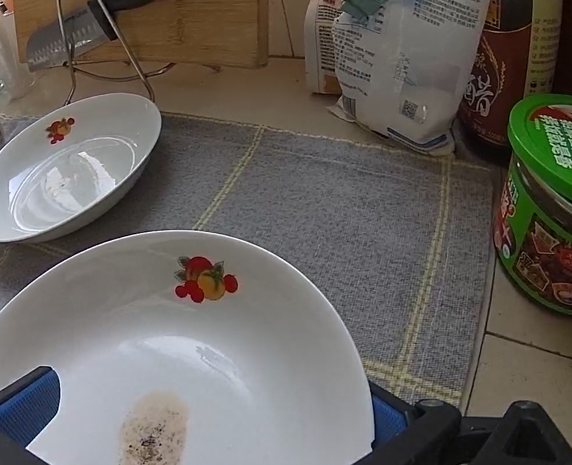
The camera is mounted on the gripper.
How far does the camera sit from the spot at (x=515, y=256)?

Around 209 millimetres

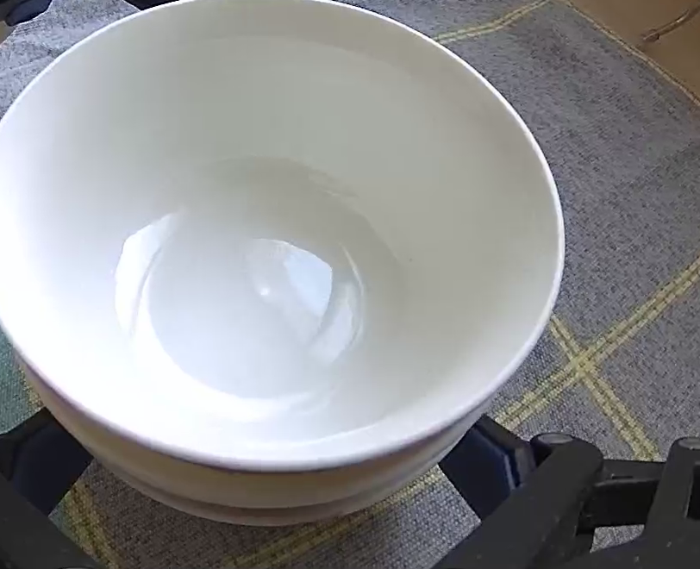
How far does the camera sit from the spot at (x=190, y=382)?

Around 128 millimetres

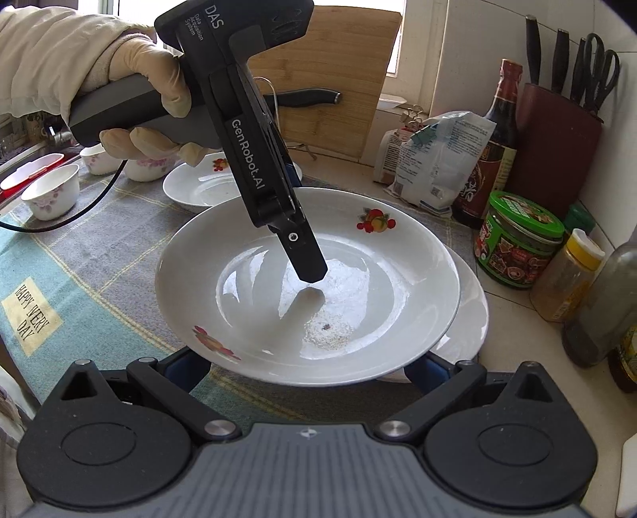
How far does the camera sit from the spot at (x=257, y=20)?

Around 106 millimetres

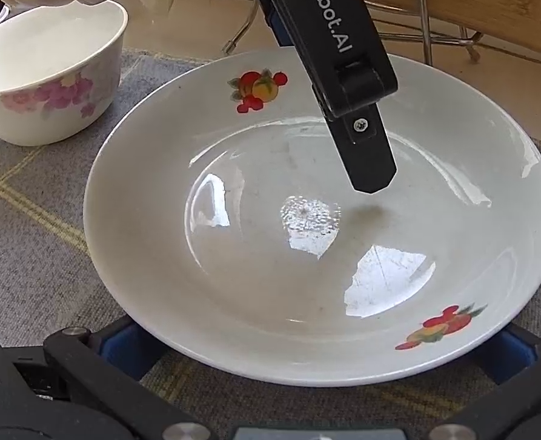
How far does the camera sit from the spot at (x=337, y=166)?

Around 194 millimetres

